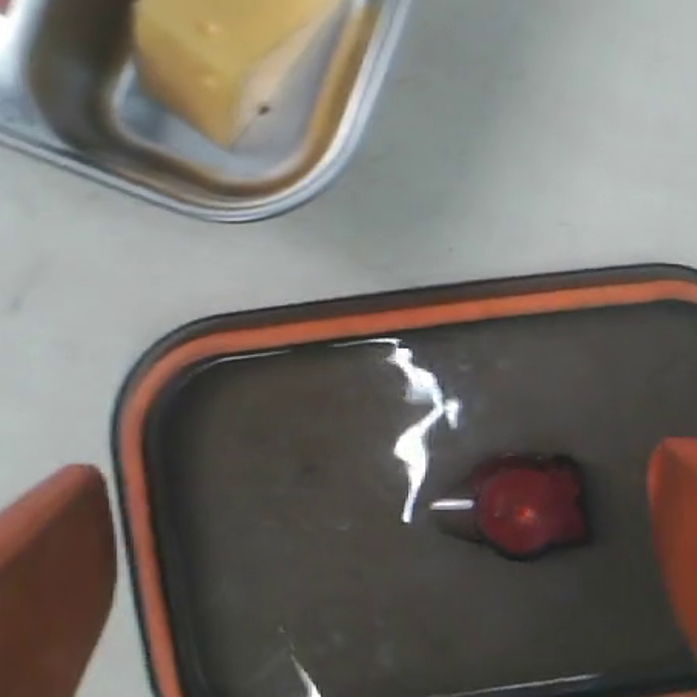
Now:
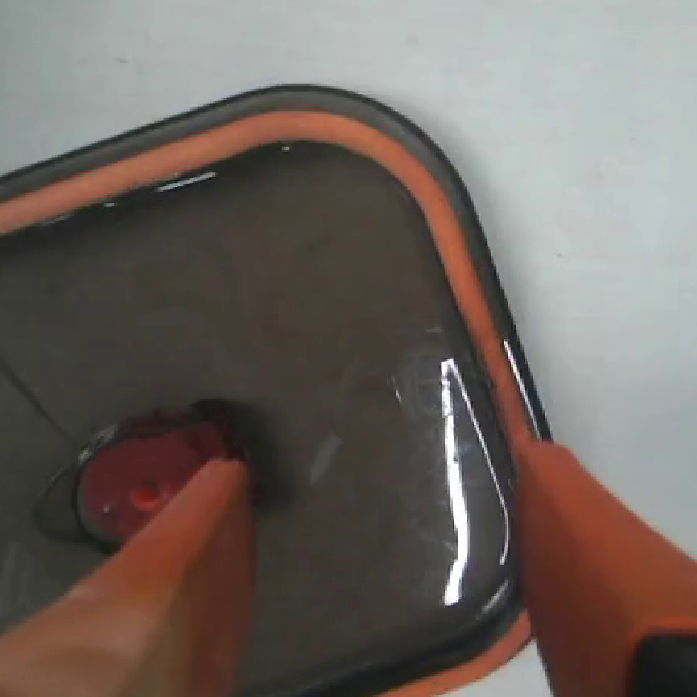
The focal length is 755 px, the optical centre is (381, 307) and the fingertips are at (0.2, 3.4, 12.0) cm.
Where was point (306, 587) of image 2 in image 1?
[592, 606]
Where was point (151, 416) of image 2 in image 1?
[524, 459]
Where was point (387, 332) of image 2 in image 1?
[695, 435]
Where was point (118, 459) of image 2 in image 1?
[510, 481]
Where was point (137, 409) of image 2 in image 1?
[514, 452]
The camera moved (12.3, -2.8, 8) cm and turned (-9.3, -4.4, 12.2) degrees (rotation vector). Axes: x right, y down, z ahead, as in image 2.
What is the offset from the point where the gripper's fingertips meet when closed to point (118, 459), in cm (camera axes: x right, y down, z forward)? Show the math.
Same point in image 1: (510, 481)
Lens distortion: small
Without the rotation = (510, 481) rotated by (9.3, 4.4, -12.2) degrees = (588, 321)
Parallax in x = 588 − 118 = 470 px
Pixels from centre = 588 − 381 = 207 px
Depth = (focal length × move right − pixels from centre × move ahead) / parallax = (755 × 12.3 − 207 × 8) / 470 = (9286.5 − 1656) / 470 = 7630.5 / 470 = 16.2 cm
Right of the camera = (x − centre x) × depth / focal length = (118 − 381) × 16.2 / 755 = -5.6 cm
Down from the camera = (y − centre y) × depth / focal length = (459 − 307) × 16.2 / 755 = 3.3 cm
Offset = (right, down, depth) − fingertips = (-5.6, 3.3, 16.2) − (0.2, 3.4, 12.0) = (-5.8, -0.1, 4.2) cm
Would closing now pinch that exact spot? no
